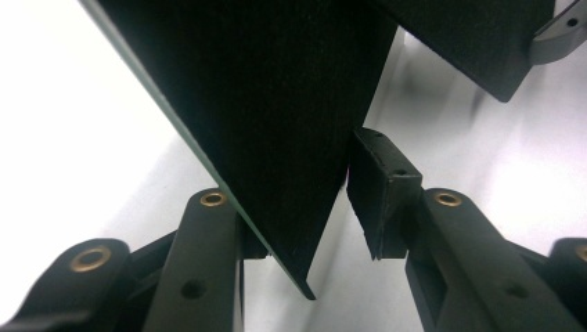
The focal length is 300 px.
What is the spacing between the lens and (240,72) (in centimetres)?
5.7

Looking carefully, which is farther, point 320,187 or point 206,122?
point 320,187

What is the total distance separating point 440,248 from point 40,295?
0.244 feet

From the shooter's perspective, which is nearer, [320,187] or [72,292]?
[72,292]

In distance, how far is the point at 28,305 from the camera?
0.155ft

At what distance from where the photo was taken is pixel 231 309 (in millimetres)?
48

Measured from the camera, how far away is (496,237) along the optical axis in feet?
0.208

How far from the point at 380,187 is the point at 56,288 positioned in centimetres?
7.3

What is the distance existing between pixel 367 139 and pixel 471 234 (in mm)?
45

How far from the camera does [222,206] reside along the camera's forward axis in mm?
73

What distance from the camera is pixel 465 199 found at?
3.01 inches

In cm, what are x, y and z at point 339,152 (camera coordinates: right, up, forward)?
(1.6, 0.5, 10.2)

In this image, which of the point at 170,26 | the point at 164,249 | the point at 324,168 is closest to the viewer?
the point at 170,26

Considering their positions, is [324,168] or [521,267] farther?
[324,168]

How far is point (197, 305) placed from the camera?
4.9 cm

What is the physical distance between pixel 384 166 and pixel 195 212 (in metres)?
0.051

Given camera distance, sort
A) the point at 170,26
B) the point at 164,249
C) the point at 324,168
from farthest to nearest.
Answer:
1. the point at 324,168
2. the point at 164,249
3. the point at 170,26

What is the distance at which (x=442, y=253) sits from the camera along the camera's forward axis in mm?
63

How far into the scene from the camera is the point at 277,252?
0.082 meters

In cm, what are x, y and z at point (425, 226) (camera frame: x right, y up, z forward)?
(3.2, -1.4, 7.2)

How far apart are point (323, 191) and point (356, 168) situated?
0.57 inches

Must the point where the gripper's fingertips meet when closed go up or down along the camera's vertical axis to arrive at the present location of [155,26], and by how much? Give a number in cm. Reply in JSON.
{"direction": "up", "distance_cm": 2.2}

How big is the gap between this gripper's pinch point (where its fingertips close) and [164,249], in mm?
61

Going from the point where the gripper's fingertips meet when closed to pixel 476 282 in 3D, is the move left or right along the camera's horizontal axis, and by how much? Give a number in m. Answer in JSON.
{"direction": "right", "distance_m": 0.022}

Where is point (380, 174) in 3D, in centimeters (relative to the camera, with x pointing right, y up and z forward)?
(2.4, -0.2, 8.3)

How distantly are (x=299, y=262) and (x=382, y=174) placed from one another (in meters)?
0.038

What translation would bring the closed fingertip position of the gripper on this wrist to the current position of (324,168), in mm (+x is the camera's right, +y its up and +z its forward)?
(0, 1, -16)
